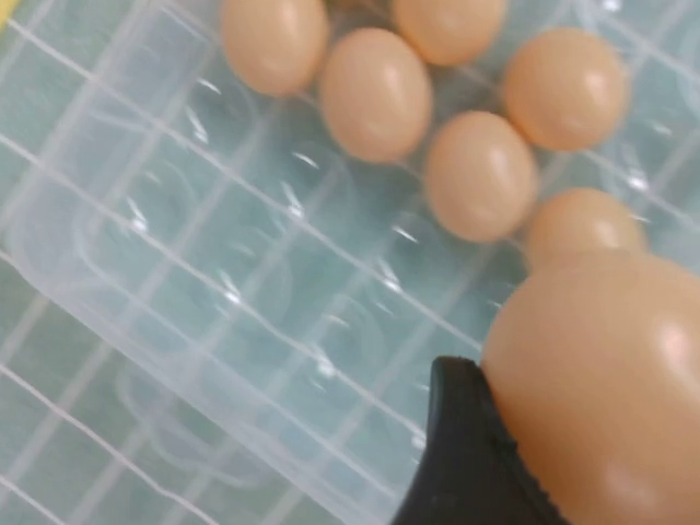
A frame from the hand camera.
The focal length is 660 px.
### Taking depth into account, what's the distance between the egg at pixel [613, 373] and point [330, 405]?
approx. 20.2 cm

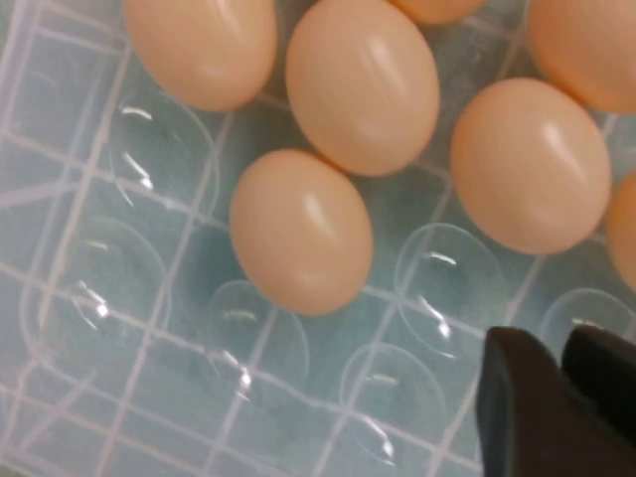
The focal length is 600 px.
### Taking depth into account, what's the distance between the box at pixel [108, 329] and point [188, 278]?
approx. 3.5 cm

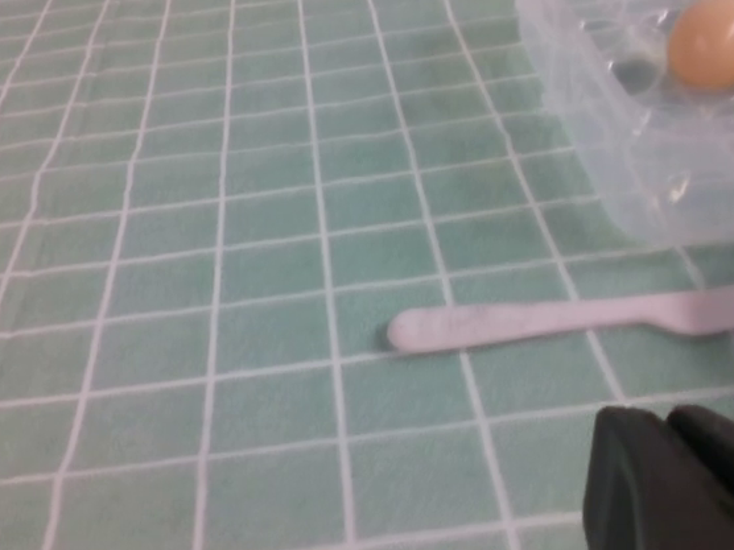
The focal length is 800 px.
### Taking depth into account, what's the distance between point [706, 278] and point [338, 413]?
approx. 15.6 cm

